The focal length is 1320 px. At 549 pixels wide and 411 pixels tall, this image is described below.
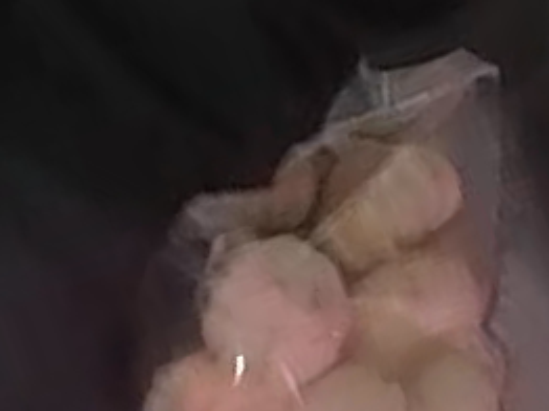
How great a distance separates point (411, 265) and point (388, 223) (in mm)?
20

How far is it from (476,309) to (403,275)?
0.034 metres

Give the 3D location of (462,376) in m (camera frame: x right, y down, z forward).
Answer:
(0.073, 0.066, 0.504)

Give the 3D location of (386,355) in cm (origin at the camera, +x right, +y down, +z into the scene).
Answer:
(4.4, 5.8, 51.0)

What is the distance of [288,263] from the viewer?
483mm

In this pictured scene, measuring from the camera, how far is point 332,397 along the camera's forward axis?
0.489 metres

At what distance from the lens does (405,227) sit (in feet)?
1.684

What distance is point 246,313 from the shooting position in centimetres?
48.0

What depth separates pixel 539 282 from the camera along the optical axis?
56.4cm

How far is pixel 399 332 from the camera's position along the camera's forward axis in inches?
20.03

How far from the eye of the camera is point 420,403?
496 millimetres

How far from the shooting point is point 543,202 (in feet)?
1.871

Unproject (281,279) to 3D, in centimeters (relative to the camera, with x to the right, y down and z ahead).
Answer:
(0.3, 2.7, 47.8)

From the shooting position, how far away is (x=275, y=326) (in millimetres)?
476
